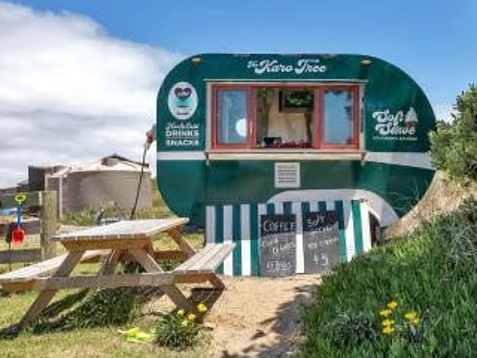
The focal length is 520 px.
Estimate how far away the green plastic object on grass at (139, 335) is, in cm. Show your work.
Edge pixels: (120, 333), (154, 334)
Actual span ~ 34.8 cm
Apparent span = sqrt((154 - 120)**2 + (334 - 333)**2) = 34 px
Depth = focal length * actual span / apparent span = 520 * 34.8 / 34 = 532.2 cm
